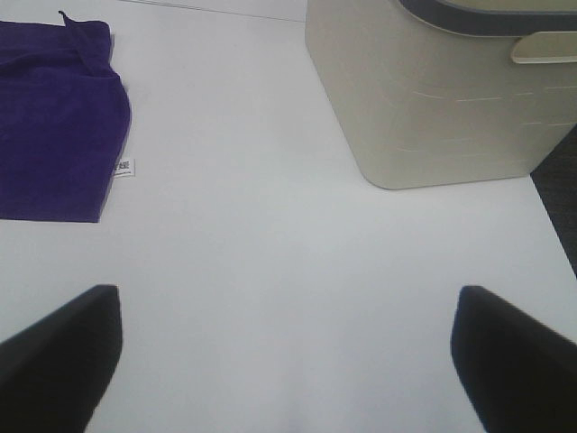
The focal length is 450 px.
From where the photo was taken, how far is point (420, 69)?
36.7cm

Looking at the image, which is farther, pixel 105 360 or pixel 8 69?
pixel 8 69

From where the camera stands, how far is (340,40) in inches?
19.80

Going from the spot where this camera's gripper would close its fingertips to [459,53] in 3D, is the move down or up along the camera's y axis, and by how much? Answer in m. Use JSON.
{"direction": "up", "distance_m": 0.145}

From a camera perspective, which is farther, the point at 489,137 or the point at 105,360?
the point at 489,137

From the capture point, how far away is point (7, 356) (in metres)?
0.081

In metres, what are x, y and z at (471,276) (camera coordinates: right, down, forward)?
(0.171, 0.071, 0.425)

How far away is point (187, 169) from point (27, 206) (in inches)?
6.13

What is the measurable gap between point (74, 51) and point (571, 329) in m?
0.596

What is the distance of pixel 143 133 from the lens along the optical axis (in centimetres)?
51.7

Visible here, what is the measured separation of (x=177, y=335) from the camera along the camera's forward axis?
0.371 metres

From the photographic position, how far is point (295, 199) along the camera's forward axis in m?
0.470

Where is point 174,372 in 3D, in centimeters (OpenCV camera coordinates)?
(-8.9, 13.3, 35.3)

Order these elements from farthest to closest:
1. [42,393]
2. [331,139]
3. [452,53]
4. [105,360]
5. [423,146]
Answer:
[331,139], [423,146], [452,53], [105,360], [42,393]

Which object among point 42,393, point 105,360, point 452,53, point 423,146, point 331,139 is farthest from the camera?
point 331,139

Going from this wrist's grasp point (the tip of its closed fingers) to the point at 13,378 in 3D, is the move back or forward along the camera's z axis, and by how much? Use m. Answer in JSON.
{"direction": "back", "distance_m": 0.046}

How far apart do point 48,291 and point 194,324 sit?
130mm

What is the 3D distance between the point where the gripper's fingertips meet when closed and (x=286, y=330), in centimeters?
27.0

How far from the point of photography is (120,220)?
1.443ft

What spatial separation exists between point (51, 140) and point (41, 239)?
0.403 ft

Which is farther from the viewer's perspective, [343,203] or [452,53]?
[343,203]

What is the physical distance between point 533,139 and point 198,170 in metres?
0.350

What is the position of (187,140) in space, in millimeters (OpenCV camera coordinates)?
(-116, -69, 515)

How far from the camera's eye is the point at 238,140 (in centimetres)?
52.0

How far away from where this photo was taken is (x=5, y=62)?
0.518 meters

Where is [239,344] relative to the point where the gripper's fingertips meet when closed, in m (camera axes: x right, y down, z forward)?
(-0.040, 0.085, 0.249)

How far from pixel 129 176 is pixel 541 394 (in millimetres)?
450
